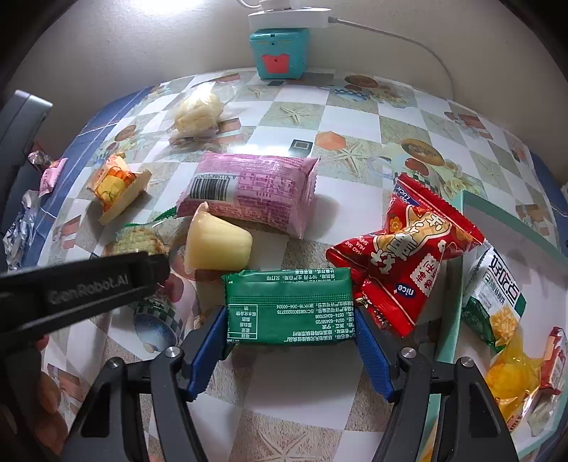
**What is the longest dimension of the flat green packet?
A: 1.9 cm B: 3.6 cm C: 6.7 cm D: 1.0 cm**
C

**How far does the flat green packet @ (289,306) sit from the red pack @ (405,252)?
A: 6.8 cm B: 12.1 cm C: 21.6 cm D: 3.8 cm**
A

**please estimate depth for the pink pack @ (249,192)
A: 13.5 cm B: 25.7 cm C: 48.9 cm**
A

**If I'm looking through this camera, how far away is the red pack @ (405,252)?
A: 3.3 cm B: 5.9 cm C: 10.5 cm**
C

